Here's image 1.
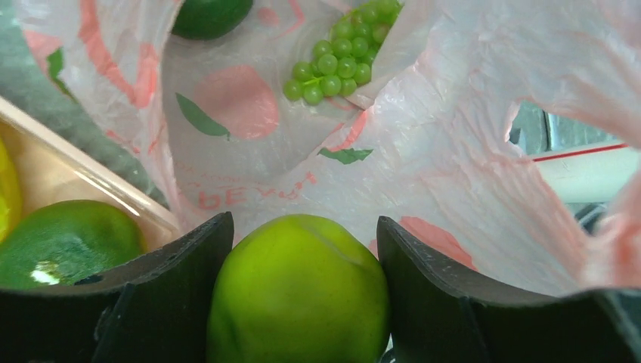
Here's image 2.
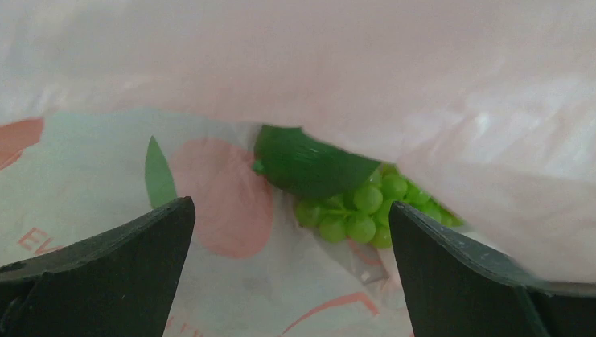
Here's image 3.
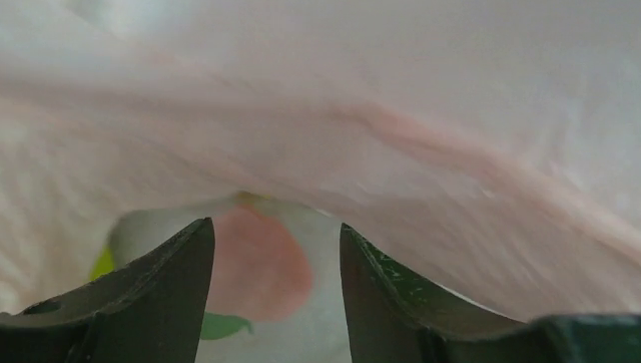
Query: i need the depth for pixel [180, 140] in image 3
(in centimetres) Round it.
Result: About 22 cm.
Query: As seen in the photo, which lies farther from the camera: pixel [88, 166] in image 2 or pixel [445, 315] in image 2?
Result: Pixel [88, 166] in image 2.
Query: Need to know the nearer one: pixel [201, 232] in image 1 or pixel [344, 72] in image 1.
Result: Pixel [201, 232] in image 1 sits closer.
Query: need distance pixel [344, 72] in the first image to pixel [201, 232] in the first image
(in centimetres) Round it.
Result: Roughly 24 cm.
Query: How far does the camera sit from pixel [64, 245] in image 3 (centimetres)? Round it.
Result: Roughly 20 cm.
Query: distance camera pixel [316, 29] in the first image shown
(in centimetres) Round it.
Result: Estimated at 32 cm.
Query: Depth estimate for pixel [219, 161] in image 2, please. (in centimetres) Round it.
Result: 22 cm from the camera.
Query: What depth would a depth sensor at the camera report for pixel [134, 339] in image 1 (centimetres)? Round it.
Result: Roughly 7 cm from the viewpoint.
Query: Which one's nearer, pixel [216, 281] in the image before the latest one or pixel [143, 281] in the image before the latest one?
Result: Looks like pixel [143, 281] in the image before the latest one.
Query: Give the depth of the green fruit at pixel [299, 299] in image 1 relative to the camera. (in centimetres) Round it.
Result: I'd estimate 9 cm.
